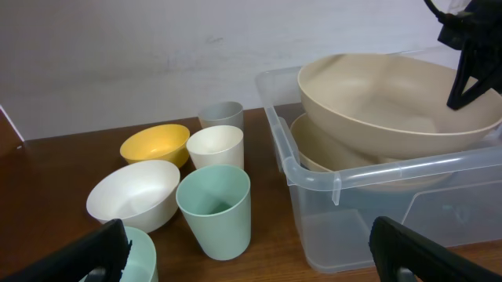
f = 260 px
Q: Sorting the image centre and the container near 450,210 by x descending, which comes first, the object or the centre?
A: The object.
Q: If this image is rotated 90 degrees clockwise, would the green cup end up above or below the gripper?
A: Above.
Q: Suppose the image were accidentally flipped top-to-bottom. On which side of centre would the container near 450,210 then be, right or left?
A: Right.
